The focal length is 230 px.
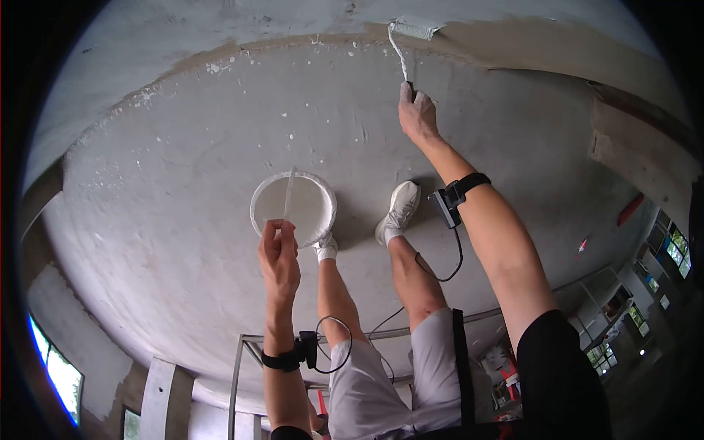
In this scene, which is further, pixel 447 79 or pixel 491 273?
pixel 447 79

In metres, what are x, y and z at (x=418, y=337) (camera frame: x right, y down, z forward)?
(0.123, 0.241, 0.471)

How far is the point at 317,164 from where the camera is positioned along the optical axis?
30.20 inches

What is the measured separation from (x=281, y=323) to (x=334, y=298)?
34.5 centimetres

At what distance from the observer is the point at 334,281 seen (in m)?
0.73

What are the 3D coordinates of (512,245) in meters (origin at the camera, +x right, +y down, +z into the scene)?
(0.189, 0.016, 0.242)

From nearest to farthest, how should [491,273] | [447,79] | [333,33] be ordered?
[491,273] → [333,33] → [447,79]

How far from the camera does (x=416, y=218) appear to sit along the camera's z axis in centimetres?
101.2

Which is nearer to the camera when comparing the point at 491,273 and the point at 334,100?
the point at 491,273

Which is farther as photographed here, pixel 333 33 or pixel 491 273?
pixel 333 33

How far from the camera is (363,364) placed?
47.8cm

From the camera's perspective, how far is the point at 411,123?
351 mm

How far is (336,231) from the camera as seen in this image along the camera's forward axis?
38.87 inches

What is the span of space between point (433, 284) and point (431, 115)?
16.71 inches

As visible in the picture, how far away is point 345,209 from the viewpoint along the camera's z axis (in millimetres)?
897

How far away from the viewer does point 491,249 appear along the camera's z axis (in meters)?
0.27

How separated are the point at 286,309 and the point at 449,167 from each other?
0.34 metres

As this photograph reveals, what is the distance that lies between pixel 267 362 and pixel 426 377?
337 millimetres

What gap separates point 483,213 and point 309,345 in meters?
0.35

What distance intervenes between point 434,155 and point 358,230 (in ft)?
2.15

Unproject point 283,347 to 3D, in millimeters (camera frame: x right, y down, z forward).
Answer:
(-131, 185, 315)

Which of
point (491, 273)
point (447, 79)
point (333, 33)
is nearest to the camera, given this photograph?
point (491, 273)

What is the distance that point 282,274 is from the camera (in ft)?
1.01
